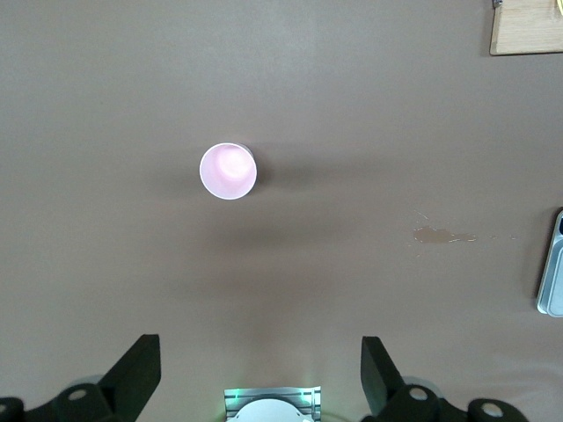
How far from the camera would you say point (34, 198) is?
about 54.7 cm
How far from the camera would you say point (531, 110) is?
about 51.6 cm
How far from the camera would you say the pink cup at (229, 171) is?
about 53.1 cm
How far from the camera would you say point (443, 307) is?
about 63.5 cm
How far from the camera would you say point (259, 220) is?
about 56.9 cm
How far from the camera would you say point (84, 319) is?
about 62.8 cm
